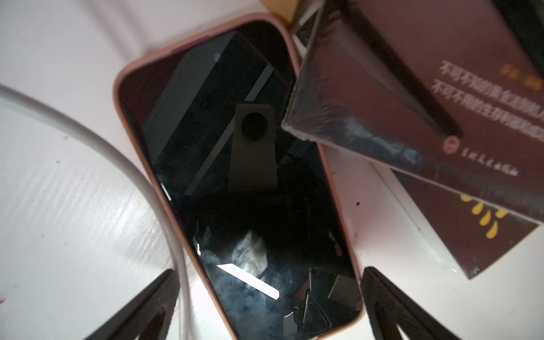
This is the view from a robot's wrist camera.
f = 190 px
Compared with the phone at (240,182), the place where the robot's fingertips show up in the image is lower.
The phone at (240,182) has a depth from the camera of 9 cm.
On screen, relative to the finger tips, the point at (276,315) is lower.
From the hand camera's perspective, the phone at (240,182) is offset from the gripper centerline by 4 cm up.
